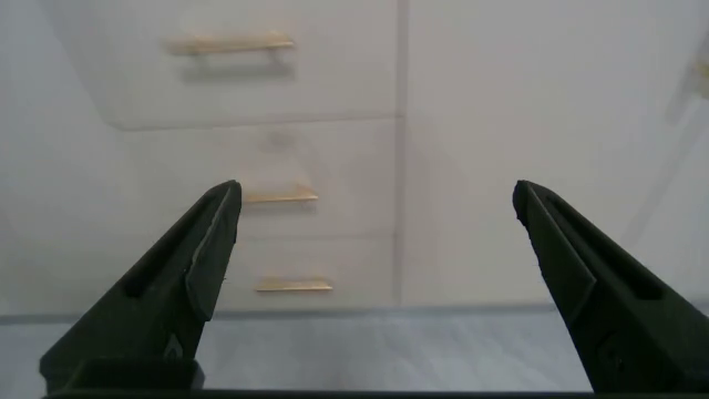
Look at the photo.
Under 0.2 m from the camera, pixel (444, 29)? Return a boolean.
false
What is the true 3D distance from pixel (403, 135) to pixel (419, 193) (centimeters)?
~11.7 cm
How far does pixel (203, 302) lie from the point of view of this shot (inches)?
~3.5 in
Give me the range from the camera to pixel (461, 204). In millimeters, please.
~636 mm
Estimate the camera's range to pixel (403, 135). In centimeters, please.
~54.2 cm
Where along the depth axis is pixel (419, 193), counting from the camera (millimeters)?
~614 mm
